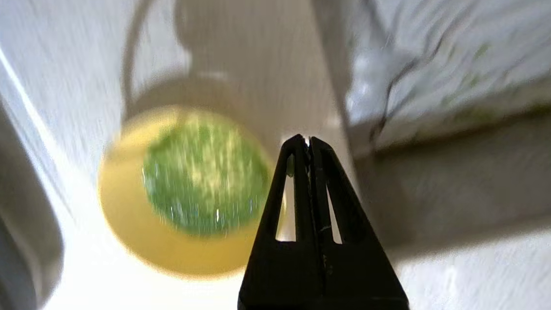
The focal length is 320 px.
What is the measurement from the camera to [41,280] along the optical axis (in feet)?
0.913

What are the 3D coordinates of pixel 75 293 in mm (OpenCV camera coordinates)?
(-191, 132, 295)

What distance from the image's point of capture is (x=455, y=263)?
26.3 centimetres

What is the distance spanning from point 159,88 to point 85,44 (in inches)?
2.42

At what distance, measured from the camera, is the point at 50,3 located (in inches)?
8.82

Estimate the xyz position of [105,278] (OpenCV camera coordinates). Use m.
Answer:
(-0.159, 0.115, 0.290)

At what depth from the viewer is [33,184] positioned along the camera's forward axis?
0.266m

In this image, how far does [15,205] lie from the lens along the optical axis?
0.269m

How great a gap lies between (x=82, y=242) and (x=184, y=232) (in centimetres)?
10.5

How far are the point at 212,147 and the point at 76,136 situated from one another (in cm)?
11.2

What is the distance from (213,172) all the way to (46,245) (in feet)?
0.574

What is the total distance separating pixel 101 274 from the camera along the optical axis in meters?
0.289

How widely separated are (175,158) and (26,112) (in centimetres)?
12.3

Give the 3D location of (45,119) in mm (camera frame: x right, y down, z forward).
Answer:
(-184, -28, 250)

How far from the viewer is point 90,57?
23.2 centimetres

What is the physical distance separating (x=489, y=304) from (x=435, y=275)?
0.171ft

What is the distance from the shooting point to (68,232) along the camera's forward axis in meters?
0.279

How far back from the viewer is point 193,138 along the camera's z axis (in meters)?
0.245
